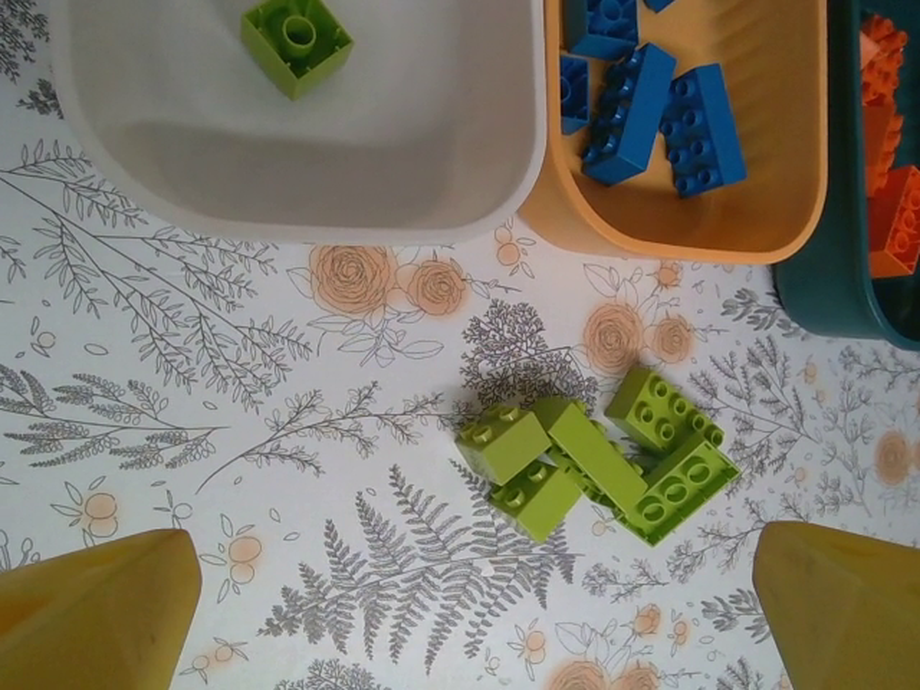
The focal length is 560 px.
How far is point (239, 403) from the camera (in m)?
0.238
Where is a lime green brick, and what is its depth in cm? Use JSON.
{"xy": [541, 495], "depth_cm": 25.6}
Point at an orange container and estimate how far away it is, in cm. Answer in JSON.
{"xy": [768, 43], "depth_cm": 30.6}
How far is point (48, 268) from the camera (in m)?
0.212
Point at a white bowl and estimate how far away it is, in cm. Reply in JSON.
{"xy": [417, 147], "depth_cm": 26.5}
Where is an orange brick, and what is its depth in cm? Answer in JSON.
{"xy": [896, 204], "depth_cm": 34.7}
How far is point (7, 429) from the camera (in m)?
0.207
